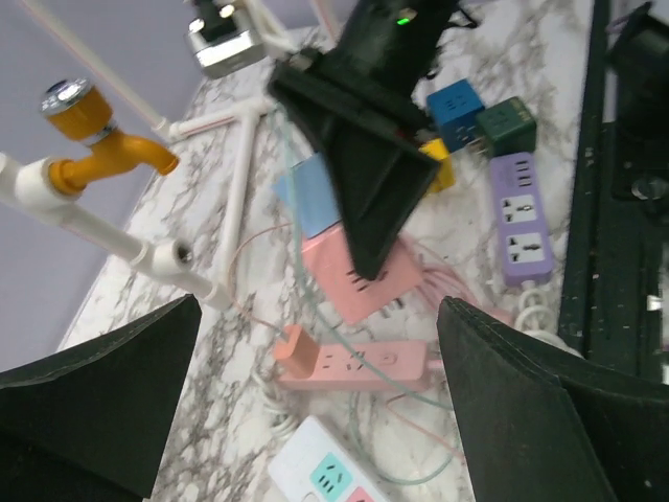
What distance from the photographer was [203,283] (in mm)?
523

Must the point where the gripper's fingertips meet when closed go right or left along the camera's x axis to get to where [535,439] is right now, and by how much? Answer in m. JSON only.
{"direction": "right", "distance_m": 0.045}

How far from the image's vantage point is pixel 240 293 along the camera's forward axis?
0.59m

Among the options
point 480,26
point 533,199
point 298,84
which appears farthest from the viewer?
point 480,26

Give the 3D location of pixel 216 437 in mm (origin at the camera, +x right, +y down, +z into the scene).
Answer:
(-148, 224, 501)

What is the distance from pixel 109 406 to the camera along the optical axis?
3.51 inches

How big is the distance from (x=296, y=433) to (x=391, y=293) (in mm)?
252

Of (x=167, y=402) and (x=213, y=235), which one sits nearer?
(x=167, y=402)

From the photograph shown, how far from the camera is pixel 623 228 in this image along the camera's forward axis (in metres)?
0.44

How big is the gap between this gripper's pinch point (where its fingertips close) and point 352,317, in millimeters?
115

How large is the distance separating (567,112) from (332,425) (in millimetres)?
488

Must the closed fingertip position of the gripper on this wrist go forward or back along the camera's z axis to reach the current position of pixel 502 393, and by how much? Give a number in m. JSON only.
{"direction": "back", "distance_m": 0.056}

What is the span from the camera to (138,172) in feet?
2.53

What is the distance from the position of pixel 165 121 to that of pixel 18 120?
0.24 meters

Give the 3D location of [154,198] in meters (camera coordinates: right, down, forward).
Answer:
(-0.339, -0.107, 0.753)

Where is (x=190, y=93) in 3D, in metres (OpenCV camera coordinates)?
(-0.310, -0.343, 0.860)

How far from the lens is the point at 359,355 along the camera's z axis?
42.6 cm

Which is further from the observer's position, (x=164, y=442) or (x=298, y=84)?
(x=298, y=84)

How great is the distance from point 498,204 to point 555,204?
0.07m

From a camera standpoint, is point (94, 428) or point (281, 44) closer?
point (94, 428)

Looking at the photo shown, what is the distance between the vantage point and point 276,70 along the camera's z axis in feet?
0.66

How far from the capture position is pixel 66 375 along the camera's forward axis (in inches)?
3.08

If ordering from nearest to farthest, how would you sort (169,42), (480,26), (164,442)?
(164,442)
(480,26)
(169,42)

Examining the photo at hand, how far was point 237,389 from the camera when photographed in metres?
0.52

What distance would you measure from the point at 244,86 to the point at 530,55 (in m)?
0.52

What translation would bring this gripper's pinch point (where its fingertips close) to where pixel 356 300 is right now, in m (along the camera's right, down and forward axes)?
(0.019, 0.009, 0.108)

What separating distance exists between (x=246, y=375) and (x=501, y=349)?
476mm
